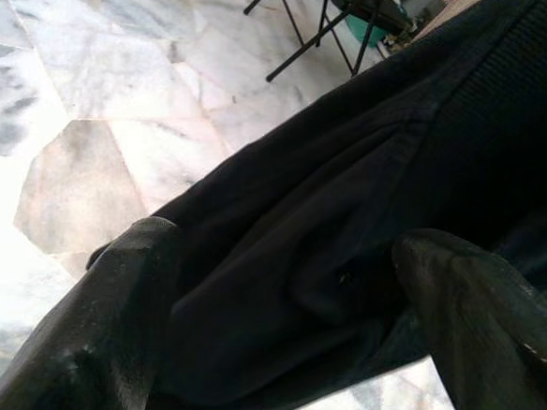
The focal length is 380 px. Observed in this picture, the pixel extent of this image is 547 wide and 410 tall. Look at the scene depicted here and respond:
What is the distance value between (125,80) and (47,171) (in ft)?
1.146

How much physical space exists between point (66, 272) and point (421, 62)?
738mm

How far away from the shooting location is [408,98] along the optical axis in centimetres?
9.8

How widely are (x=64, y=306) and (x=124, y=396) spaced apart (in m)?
0.018

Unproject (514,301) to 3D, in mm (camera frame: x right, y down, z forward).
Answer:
(39, 16, 61)

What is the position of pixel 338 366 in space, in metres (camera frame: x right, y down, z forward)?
(0.021, 0.051, 0.119)

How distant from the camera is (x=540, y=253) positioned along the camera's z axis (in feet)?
0.323

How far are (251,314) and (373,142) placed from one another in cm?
6.5

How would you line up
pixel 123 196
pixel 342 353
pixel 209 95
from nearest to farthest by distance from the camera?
pixel 342 353, pixel 123 196, pixel 209 95

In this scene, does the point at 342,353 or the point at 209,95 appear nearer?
the point at 342,353

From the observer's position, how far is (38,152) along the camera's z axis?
30.04 inches

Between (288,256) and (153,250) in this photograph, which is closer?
(153,250)

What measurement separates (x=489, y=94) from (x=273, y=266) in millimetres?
71

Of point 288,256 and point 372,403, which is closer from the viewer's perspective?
point 288,256

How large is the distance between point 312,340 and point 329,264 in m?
0.029

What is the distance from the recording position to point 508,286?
64 mm

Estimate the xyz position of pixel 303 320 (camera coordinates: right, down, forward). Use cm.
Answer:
(0.9, 3.6, 11.7)

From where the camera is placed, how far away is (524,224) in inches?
3.67

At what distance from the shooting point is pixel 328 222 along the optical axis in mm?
103

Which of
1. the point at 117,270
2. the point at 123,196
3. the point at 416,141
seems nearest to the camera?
the point at 117,270

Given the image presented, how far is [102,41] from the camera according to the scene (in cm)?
99.7

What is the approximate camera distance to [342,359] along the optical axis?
0.388ft

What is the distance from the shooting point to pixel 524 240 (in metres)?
0.094
